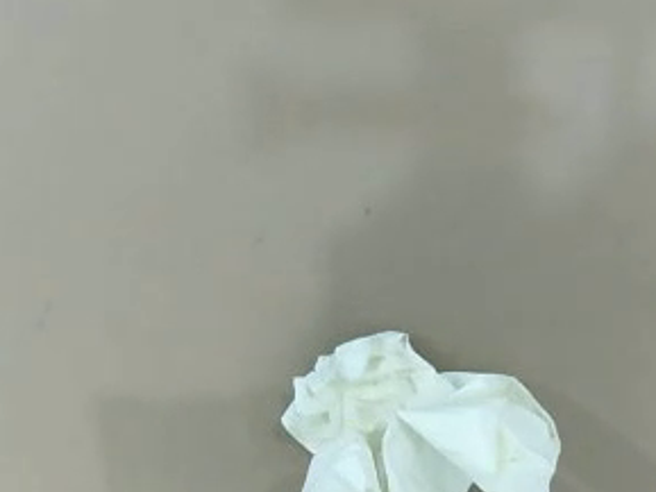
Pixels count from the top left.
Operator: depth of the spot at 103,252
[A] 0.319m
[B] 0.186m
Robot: [B] 0.186m
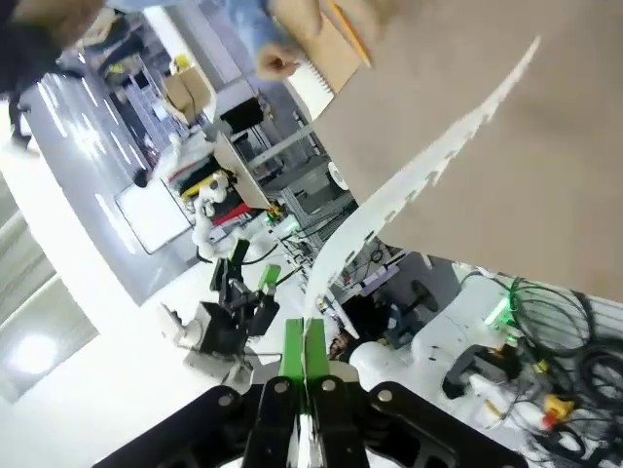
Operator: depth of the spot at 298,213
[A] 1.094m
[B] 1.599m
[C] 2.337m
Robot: [C] 2.337m
